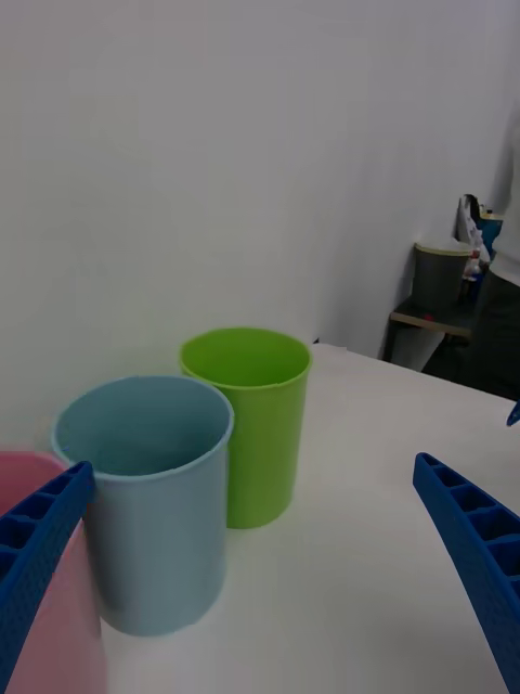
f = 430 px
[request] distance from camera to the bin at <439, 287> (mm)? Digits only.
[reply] 1586
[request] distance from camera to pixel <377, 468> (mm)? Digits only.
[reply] 667
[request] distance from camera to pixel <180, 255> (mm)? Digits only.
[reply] 595
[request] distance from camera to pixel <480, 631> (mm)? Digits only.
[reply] 443
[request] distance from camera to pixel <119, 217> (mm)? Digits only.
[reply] 496
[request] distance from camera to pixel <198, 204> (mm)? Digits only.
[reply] 596
